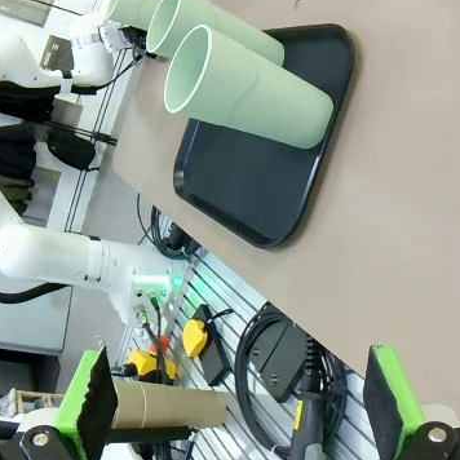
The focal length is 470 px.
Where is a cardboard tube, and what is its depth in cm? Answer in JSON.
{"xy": [149, 405], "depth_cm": 69.0}
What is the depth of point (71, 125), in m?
3.980
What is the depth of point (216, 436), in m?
0.766
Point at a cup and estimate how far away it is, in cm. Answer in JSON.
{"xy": [220, 84], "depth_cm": 39.0}
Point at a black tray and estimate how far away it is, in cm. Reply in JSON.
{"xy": [248, 181], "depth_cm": 58.2}
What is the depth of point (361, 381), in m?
0.554
